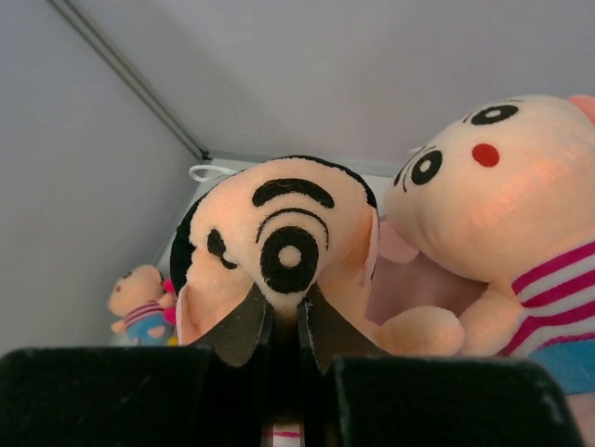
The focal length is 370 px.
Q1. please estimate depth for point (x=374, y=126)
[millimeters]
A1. Approximately 648 millimeters.

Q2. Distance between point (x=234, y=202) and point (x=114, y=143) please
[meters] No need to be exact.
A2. Best guess: 0.76 meters.

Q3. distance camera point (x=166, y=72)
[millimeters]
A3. Approximately 726 millimeters.

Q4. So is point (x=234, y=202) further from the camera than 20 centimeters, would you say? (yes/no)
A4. no

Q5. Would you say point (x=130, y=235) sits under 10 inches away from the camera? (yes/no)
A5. no

